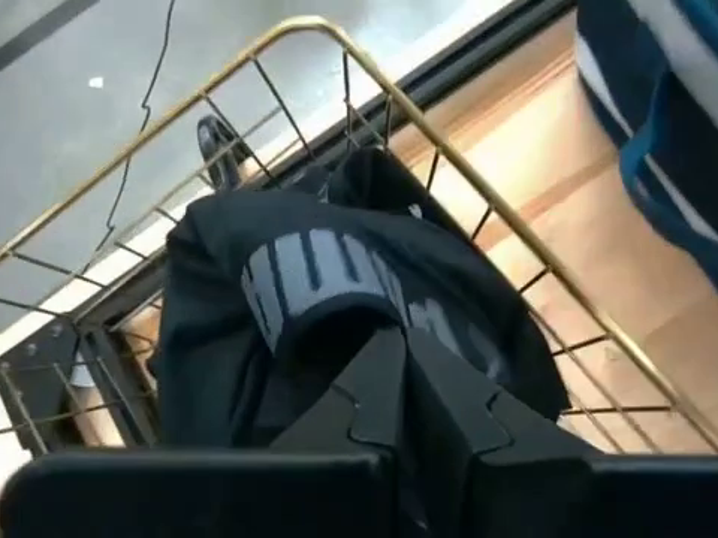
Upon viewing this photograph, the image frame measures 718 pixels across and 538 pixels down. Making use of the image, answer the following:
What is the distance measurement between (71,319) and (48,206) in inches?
50.57

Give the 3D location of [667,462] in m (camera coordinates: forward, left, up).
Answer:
(0.035, -0.023, -0.014)

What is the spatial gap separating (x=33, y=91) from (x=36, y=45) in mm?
161

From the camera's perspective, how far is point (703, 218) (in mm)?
233

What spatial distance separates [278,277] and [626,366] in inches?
8.94

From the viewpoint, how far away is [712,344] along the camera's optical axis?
10.31 inches

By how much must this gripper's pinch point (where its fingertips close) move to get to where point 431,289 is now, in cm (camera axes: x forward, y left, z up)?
(4.0, -1.3, 1.4)

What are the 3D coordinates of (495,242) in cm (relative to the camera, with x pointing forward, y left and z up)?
(29.3, -8.3, 1.6)

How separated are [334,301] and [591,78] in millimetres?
253

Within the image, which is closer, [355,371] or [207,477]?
[207,477]

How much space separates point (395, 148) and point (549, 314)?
0.460ft

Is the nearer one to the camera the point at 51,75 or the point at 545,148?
the point at 545,148

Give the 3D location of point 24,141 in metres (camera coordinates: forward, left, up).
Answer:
(1.425, 0.996, 0.380)

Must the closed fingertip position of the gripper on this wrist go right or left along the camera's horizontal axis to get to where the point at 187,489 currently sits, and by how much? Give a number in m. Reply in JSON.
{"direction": "left", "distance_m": 0.022}

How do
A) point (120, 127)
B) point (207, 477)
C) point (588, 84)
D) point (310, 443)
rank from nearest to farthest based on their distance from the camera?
point (207, 477) → point (310, 443) → point (588, 84) → point (120, 127)

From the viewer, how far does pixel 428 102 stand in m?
0.312

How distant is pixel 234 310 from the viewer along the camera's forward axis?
0.511ft

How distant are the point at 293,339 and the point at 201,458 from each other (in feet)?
0.269

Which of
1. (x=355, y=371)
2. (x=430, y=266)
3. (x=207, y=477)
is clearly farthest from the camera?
(x=430, y=266)

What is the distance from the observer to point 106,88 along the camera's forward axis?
55.67 inches

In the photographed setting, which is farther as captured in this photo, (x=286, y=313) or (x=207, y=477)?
(x=286, y=313)

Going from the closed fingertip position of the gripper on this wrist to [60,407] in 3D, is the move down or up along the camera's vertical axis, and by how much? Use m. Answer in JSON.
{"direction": "down", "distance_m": 0.068}

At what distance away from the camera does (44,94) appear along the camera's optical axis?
144.9 centimetres

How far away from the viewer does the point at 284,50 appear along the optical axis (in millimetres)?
1328

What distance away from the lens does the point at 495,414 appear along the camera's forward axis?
66 millimetres

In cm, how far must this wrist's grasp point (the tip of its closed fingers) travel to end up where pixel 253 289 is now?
4.7

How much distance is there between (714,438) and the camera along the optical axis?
0.163 meters
